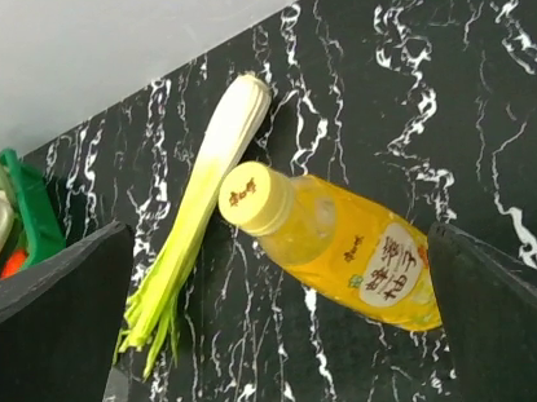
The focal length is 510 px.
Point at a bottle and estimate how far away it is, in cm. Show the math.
Pixel: (333, 238)
Edges: (315, 288), (357, 197)
Size in pixels = √((357 - 315)² + (288 - 197)²) = 100 px
Real size ≈ 5.3 cm
Distance from the camera = focal length · real size / size in pixels = 510 · 5.3 / 100 = 27.0 cm
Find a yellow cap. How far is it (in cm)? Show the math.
Pixel: (255, 198)
Edges: (224, 182), (287, 215)
Size in pixels = √((287 - 224)² + (215 - 182)²) = 71 px
Real size ≈ 3.2 cm
Distance from the camera = focal length · real size / size in pixels = 510 · 3.2 / 71 = 23.0 cm
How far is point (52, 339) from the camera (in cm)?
9.7
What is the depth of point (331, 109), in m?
0.504
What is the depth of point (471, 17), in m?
0.451
